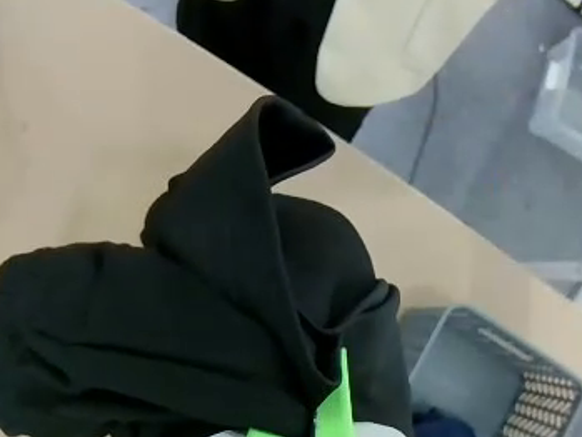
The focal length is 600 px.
**Question:** Estimate depth: pixel (117, 37). (Unit: millimetres) A rough figure will do.
**Answer:** 685

**Question:** Estimate depth: pixel (504, 5). (Unit: millimetres) A rough figure will do.
**Answer:** 1854

**Question:** Estimate depth: pixel (396, 82). (Unit: millimetres) A rough figure will do.
**Answer:** 752

**Question:** Estimate depth: pixel (574, 112). (Unit: millimetres) A rough figure will do.
**Answer:** 1801

**Question:** Estimate depth: pixel (42, 99). (Unit: millimetres) A rough figure will do.
**Answer:** 661

